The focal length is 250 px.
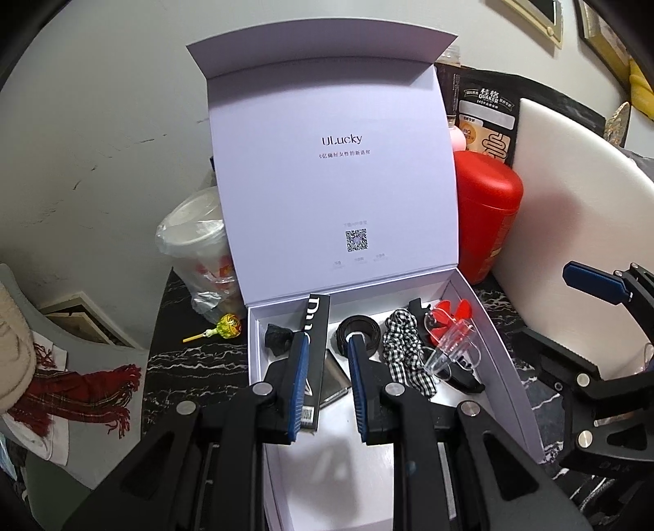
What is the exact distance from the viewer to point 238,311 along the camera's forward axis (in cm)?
27.1

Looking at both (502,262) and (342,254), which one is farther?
(502,262)

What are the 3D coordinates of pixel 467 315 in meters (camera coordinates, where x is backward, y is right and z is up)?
(-0.222, 0.142, -0.039)

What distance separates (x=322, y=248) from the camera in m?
0.220

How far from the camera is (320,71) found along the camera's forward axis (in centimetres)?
16.8

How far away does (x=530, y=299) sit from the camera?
0.237 meters

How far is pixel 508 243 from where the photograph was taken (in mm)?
260

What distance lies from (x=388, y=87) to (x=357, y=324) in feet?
0.771

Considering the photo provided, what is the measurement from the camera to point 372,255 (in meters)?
0.228

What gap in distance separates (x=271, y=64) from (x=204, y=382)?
0.326 m

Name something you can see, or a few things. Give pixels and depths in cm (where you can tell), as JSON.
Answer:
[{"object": "worktop", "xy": [195, 360], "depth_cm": 25.4}, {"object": "black ring", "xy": [360, 332]}, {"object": "white box", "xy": [507, 367], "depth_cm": 17.2}]

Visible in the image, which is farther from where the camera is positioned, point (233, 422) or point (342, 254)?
point (342, 254)

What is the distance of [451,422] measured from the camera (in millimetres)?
64

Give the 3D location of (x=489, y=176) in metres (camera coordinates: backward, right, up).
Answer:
(-0.197, 0.163, 0.099)

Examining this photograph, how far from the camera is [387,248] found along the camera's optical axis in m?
0.227

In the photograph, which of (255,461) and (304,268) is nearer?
(255,461)

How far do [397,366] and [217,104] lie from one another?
11.36 inches

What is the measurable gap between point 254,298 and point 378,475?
0.201 metres
